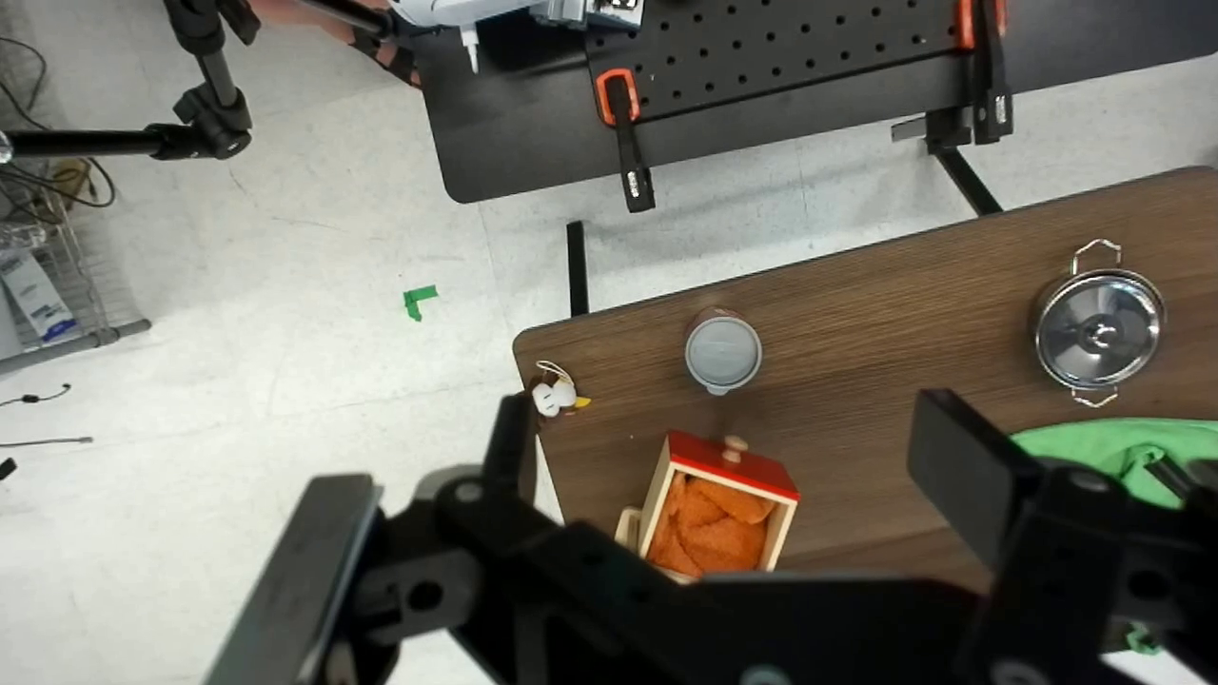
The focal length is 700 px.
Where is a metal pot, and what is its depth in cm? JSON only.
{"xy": [1101, 315], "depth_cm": 59.9}
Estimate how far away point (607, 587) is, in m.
0.09
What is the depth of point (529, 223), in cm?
145.0
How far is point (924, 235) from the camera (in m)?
0.62
